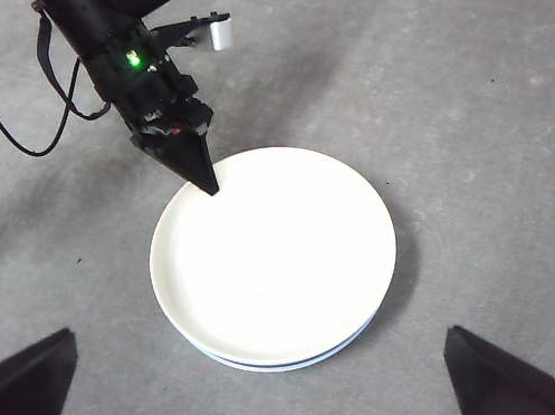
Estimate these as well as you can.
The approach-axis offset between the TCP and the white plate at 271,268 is 29.3 cm.
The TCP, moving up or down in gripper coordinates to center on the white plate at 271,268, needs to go 12.5 cm down.
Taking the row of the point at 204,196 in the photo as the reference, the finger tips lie below it.
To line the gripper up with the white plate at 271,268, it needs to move 1.0 cm to the right.
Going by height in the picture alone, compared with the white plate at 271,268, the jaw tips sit lower.
